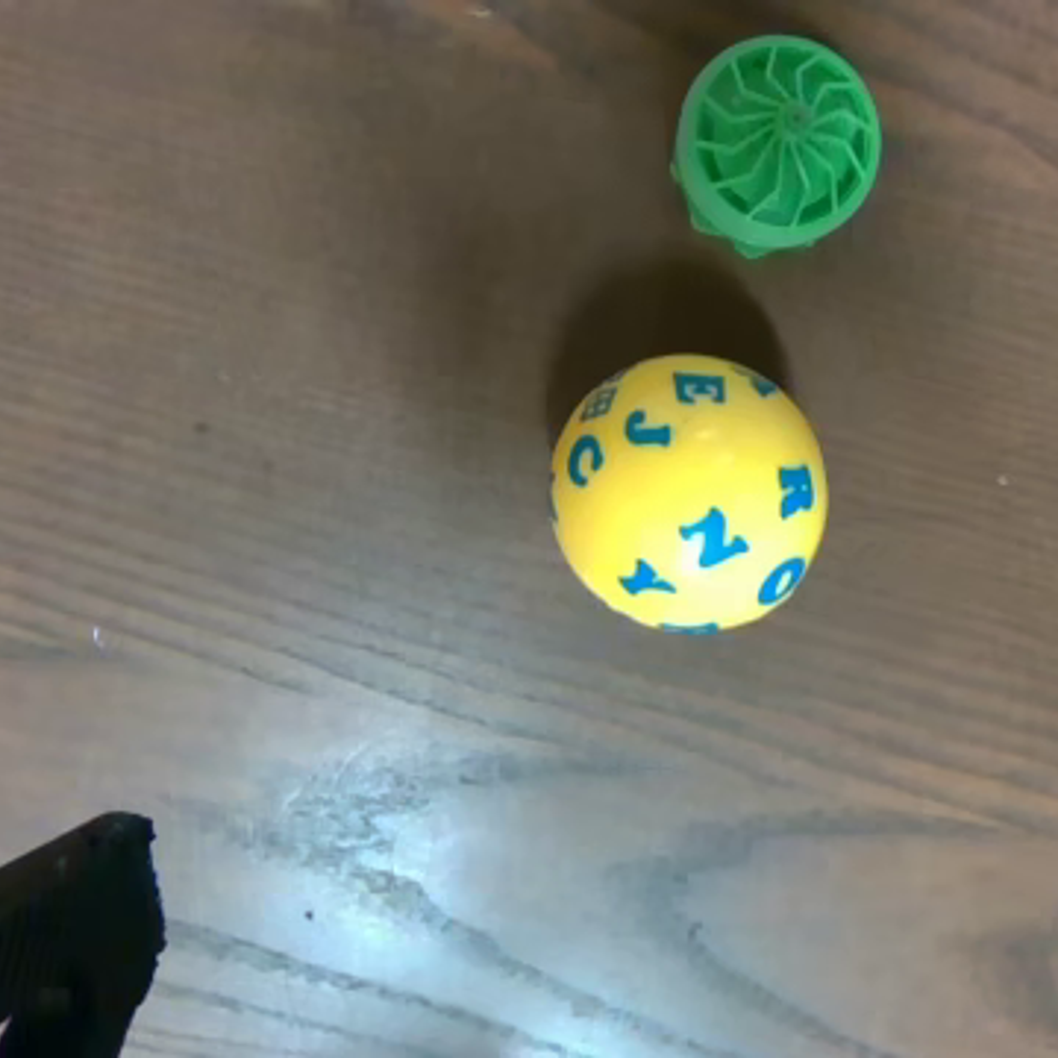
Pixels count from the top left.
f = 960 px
Which direction, left or right, would a camera pan that heads away from the ball?
left

Suppose the picture is shown in a mirror. Does the ball then appear on the right?
no

